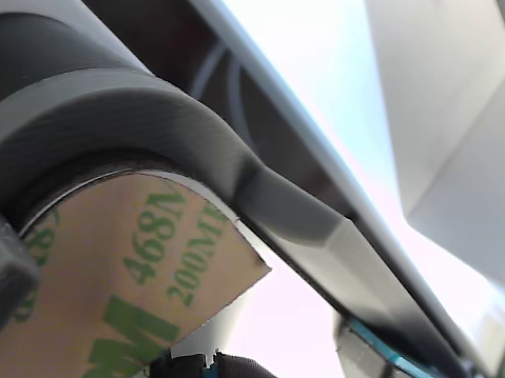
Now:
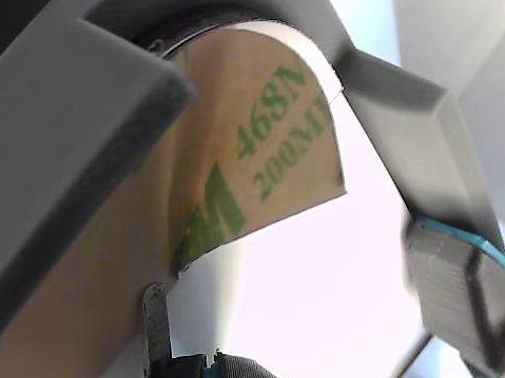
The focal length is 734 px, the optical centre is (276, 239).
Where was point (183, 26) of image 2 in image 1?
[58, 183]
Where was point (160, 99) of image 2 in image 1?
[4, 288]
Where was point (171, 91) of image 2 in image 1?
[13, 280]
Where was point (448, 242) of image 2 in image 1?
[368, 353]
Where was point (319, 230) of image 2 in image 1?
[234, 343]
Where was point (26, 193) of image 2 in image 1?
out of view
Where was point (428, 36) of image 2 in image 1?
[418, 90]
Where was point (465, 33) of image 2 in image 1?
[459, 83]
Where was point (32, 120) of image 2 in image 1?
out of view
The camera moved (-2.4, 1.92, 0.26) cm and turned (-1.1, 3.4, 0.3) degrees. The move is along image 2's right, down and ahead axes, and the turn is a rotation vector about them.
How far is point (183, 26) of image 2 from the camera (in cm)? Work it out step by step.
In image 1: (58, 183)
Lens distortion: too large to triangulate
Depth by eye ~ 9.4 cm
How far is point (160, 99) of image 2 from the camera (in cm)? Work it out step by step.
In image 1: (4, 288)
Lens distortion: too large to triangulate
Depth by eye ~ 7.4 cm
